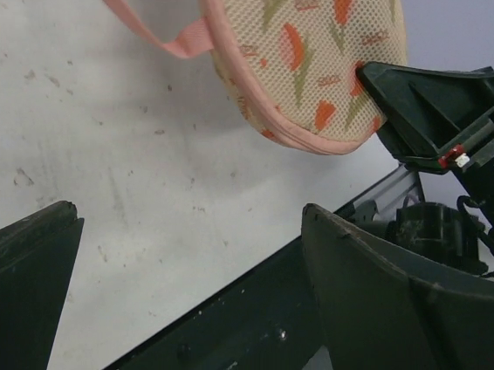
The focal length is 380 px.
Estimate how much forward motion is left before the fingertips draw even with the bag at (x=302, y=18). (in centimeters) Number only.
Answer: 13.4
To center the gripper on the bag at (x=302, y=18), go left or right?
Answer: right
